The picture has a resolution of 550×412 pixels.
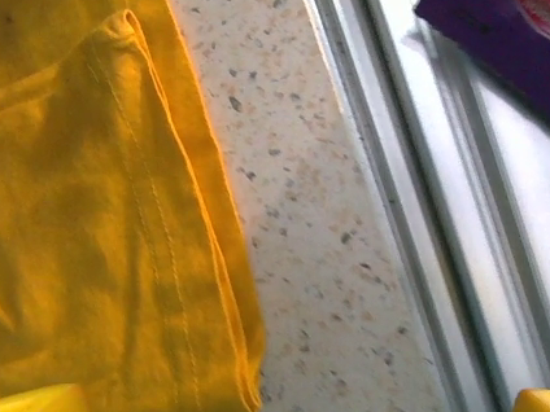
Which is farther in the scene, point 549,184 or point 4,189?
point 4,189

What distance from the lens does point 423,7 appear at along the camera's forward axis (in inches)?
5.39

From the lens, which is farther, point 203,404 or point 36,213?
point 36,213

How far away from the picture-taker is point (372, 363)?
15.2 centimetres

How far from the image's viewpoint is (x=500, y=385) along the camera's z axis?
145 mm

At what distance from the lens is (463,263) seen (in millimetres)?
146

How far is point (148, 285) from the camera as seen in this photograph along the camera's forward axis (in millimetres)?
158

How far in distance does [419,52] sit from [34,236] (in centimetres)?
13.5

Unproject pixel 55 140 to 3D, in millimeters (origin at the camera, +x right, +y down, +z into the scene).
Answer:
(-71, -21, 166)

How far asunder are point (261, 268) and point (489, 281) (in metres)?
0.069

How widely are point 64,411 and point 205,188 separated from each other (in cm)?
8.4

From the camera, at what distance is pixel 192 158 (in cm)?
15.7

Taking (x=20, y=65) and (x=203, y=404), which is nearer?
(x=203, y=404)

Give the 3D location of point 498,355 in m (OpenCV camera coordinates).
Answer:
(0.066, 0.044, 0.145)

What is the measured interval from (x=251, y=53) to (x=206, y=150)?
0.107 feet

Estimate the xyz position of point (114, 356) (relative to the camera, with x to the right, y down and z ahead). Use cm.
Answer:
(-5.1, 4.8, 16.0)

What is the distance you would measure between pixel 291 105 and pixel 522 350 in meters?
0.100

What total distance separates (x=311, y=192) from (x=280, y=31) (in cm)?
5.0

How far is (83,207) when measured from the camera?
0.164 meters

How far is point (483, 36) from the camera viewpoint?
0.133 m

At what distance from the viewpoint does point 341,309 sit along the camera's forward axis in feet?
0.505
